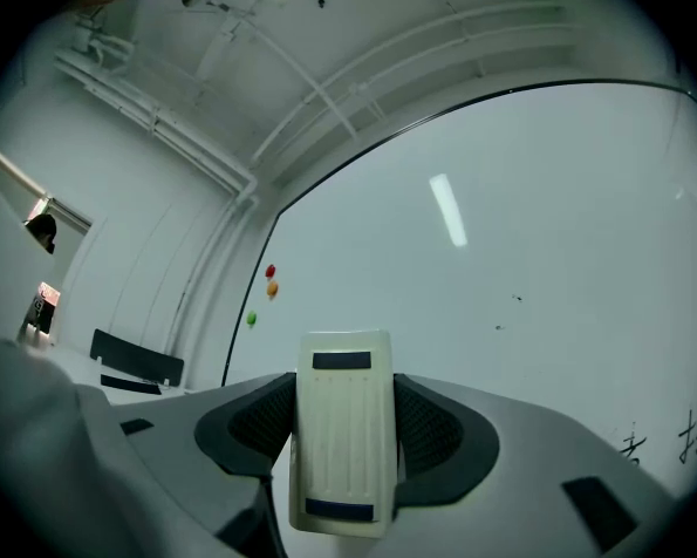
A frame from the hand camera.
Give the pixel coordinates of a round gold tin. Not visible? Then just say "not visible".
not visible
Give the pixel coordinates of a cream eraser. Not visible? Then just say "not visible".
column 343, row 446
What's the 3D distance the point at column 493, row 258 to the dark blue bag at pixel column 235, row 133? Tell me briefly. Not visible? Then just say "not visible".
not visible
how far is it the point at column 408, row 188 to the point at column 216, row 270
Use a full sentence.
The 3D distance between the point at column 408, row 188 and the point at column 216, row 270 comes to 190.2 cm.
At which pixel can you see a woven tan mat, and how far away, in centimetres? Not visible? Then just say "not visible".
not visible
